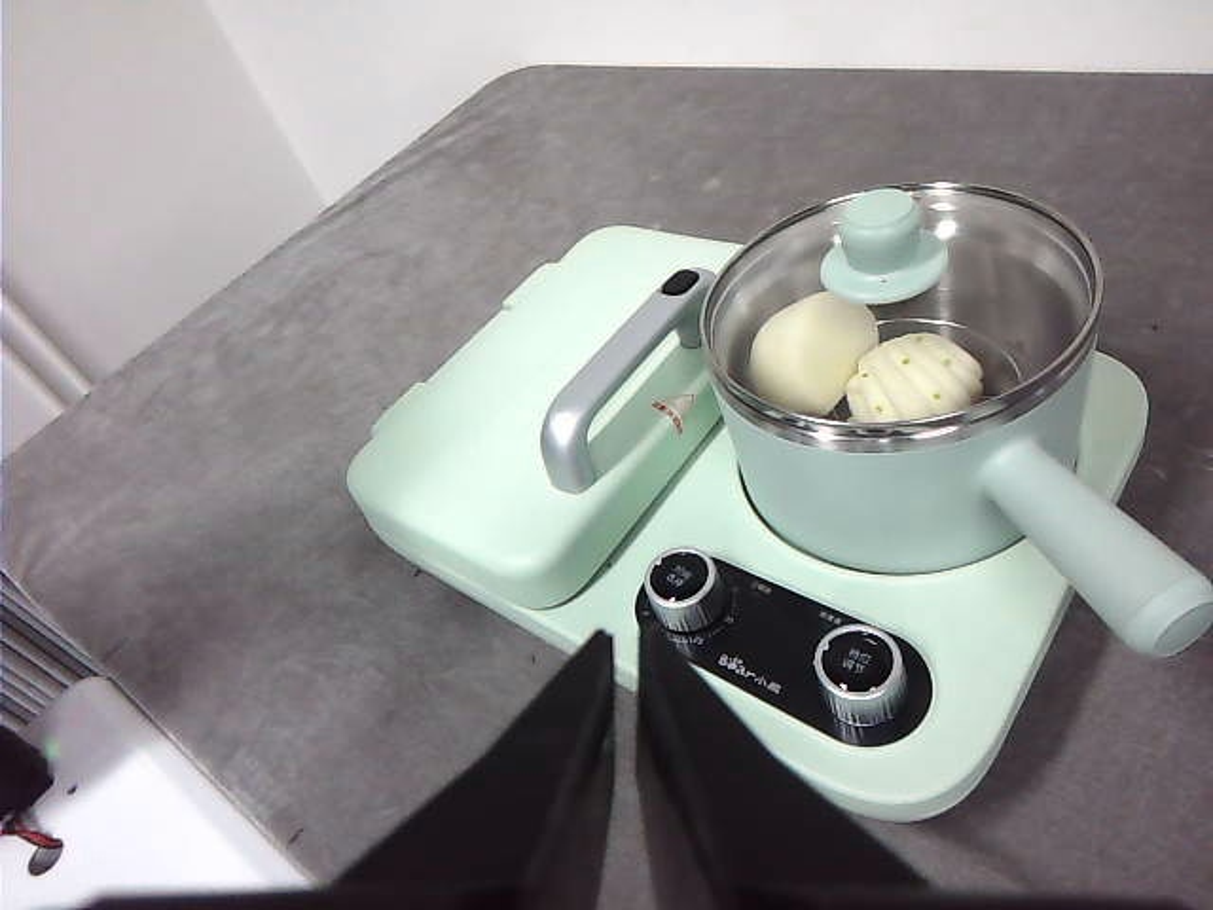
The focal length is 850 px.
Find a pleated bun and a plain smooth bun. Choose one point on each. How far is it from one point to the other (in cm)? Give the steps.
Pleated bun: pixel (914, 376), depth ≈ 35.2 cm
Plain smooth bun: pixel (814, 349), depth ≈ 38.3 cm
Difference across the image ≈ 3.7 cm
Depth difference = 38.3 - 35.2 = 3.1 cm
Total distance = sqrt(difference across the image^2 + depth difference^2) = sqrt(3.7^2 + 3.1^2) = 4.8 cm
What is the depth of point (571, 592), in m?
0.41
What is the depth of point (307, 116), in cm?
149.0
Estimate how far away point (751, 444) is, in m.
0.35
